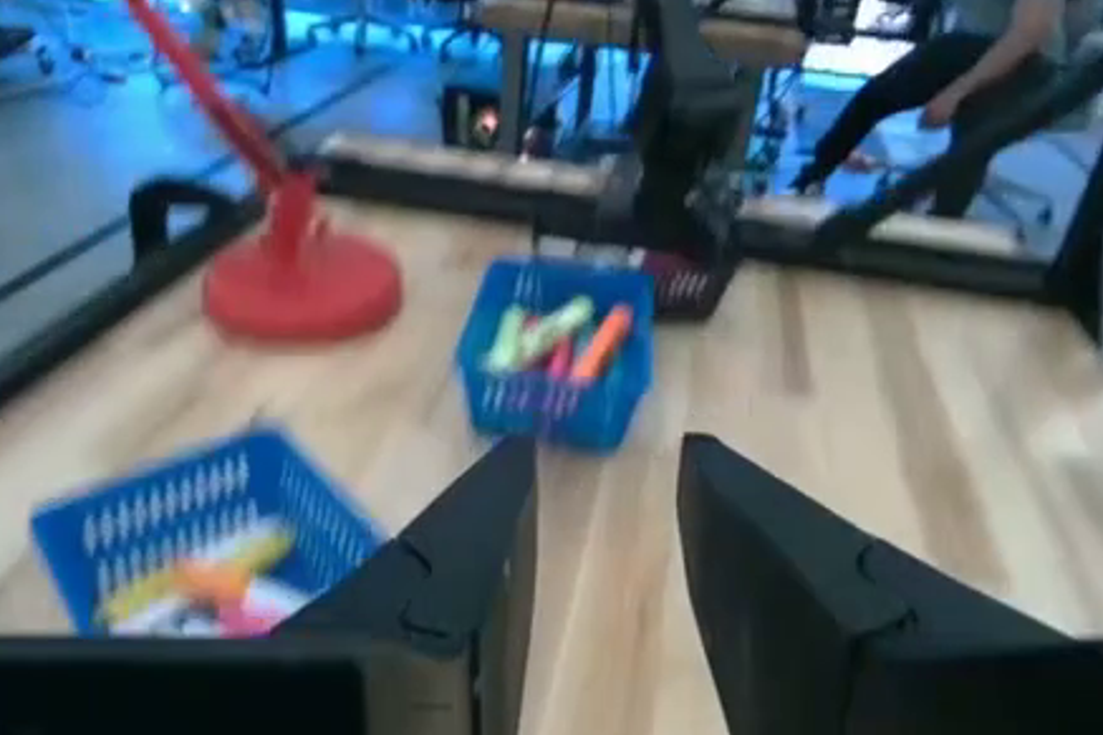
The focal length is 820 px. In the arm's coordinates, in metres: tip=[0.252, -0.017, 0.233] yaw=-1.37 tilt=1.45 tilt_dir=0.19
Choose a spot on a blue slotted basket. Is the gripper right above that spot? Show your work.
Blue slotted basket: at (147, 519)
Where the gripper would land: below the image
Error right in the image ≈ -0.178 m
Error up in the image ≈ 0.202 m
Image right, in the arm's axes = (cos(yaw), sin(yaw)) = (cos(-1.37), sin(-1.37)) = (0.199, -0.980)
Image up, in the arm's axes = (-sin(yaw), cos(yaw)) = (0.980, 0.199)
Move = error right × image right + error up × image up = -0.178 × (0.199, -0.980) + 0.202 × (0.980, 0.199) = (0.163, 0.215) m
Target = tip + move = (0.252, -0.017) + (0.163, 0.215) = (0.415, 0.198) m
Distance to move = √(0.163² + 0.215²) = 0.270 m
Lined up (within 0.02 m)? 0.270 ≥ 0.02, so no
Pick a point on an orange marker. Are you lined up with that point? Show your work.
Orange marker: at (614, 329)
Where the gripper would land: below the image
Error right in the image ≈ 0.049 m
Error up in the image ≈ 0.398 m
Image right, in the arm's axes = (cos(yaw), sin(yaw)) = (cos(-1.37), sin(-1.37)) = (0.199, -0.980)
Image up, in the arm's axes = (-sin(yaw), cos(yaw)) = (0.980, 0.199)
Move = error right × image right + error up × image up = 0.049 × (0.199, -0.980) + 0.398 × (0.980, 0.199) = (0.400, 0.031) m
Target = tip + move = (0.252, -0.017) + (0.400, 0.031) = (0.652, 0.014) m
Distance to move = √(0.400² + 0.031²) = 0.401 m
Lined up (within 0.02 m)? 0.401 ≥ 0.02, so no
